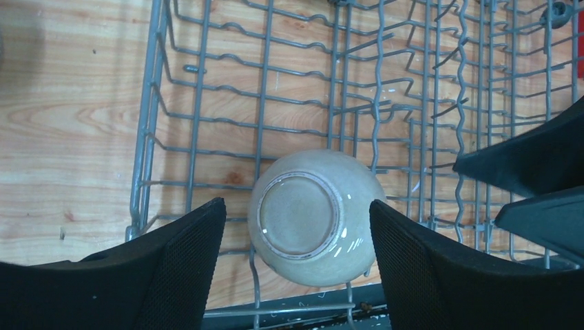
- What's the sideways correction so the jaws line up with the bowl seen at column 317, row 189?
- 0.013 m to the right
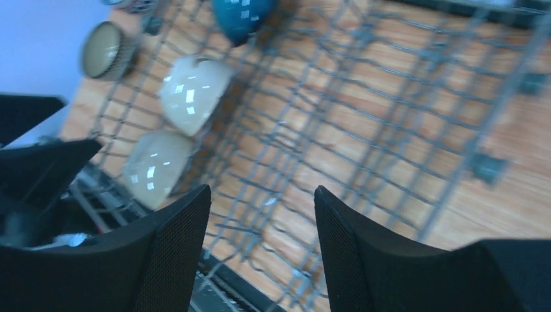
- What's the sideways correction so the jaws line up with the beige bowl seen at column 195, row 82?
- 0.090 m to the left
